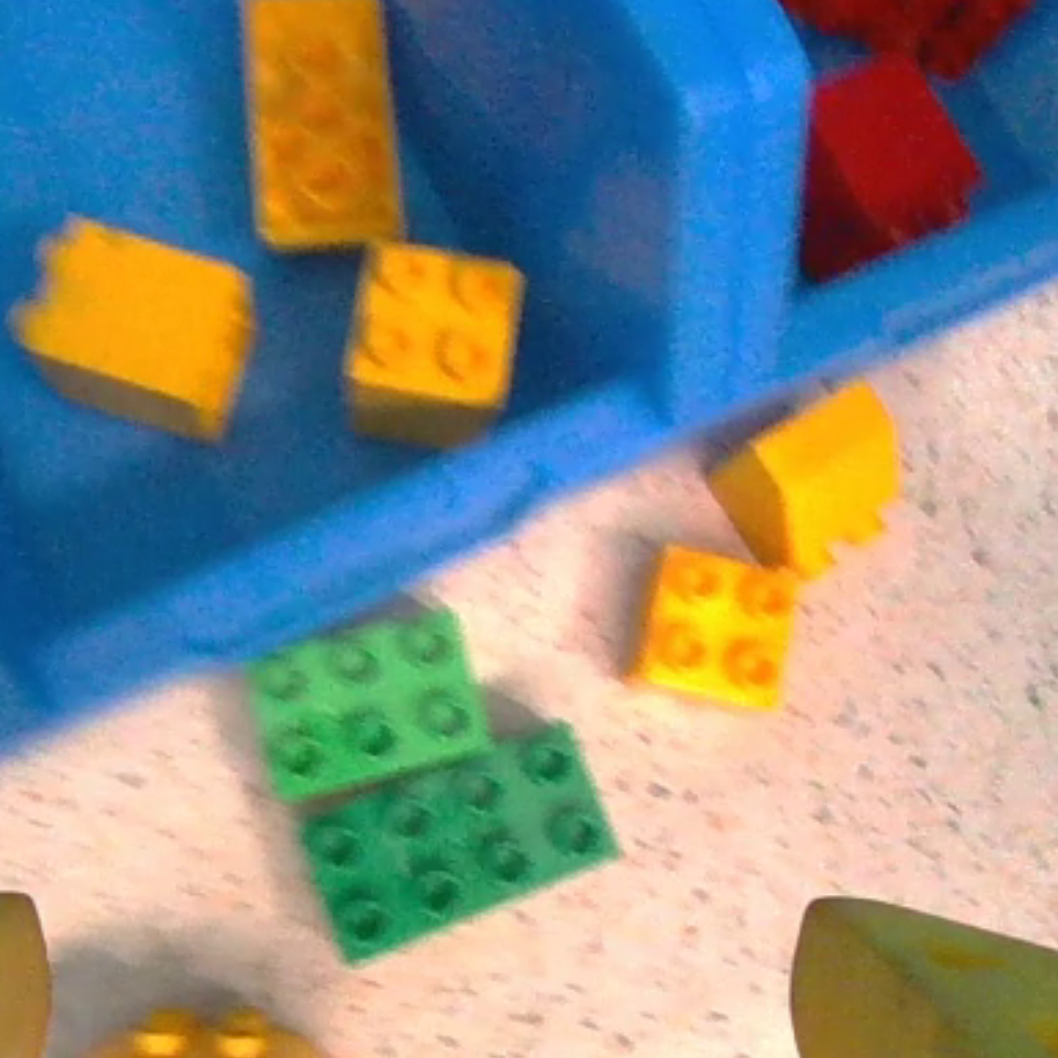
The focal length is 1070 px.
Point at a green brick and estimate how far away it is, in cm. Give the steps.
Location: (372, 702)
Edge pixels: (261, 733), (470, 676)
Apparent size = √((470 - 261)² + (733 - 676)²) = 217 px
Real size ≈ 4.7 cm
Distance = focal length × real size / apparent size = 1070 × 4.7 / 217 = 23.2 cm
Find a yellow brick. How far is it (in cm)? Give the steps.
Location: (328, 190)
Edge pixels: (247, 120), (392, 109)
Apparent size = √((392 - 247)² + (120 - 109)²) = 145 px
Real size ≈ 3.4 cm
Distance = focal length × real size / apparent size = 1070 × 3.4 / 145 = 25.1 cm
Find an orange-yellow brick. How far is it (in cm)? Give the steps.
Location: (718, 619)
Edge pixels: (645, 612), (788, 644)
Apparent size = √((788 - 645)² + (644 - 612)²) = 147 px
Real size ≈ 3.3 cm
Distance = focal length × real size / apparent size = 1070 × 3.3 / 147 = 24.0 cm
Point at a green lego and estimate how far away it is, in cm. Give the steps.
Location: (419, 853)
Edge pixels: (323, 893), (591, 784)
Apparent size = √((591 - 323)² + (893 - 784)²) = 289 px
Real size ≈ 6.2 cm
Distance = focal length × real size / apparent size = 1070 × 6.2 / 289 = 23.0 cm
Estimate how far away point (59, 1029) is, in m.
0.233
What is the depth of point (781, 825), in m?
0.252
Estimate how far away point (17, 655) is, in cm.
18.6
